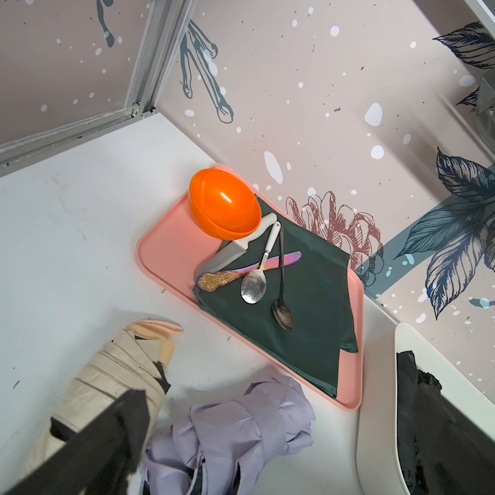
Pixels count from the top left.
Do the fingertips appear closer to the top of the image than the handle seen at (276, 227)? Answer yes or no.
No.
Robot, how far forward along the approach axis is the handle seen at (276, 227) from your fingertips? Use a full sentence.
In the gripper's forward direction, the gap from the tips to the handle seen at (276, 227) measures 0.400m.
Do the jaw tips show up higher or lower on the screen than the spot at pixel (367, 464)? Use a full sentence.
The jaw tips are higher in the picture.
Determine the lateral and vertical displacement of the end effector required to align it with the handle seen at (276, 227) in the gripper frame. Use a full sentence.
To center the handle seen at (276, 227) on the tool axis, the gripper moves 0.009m to the left and 0.119m down.
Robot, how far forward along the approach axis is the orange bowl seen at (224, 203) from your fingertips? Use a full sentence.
In the gripper's forward direction, the gap from the tips to the orange bowl seen at (224, 203) measures 0.344m.
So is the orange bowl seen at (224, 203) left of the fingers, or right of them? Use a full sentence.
With the gripper as reference, the orange bowl seen at (224, 203) sits to the left.
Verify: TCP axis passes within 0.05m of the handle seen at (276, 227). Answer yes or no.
no
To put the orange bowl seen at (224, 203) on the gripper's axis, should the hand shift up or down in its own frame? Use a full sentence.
In the tool frame, the vertical direction toward the orange bowl seen at (224, 203) is down.
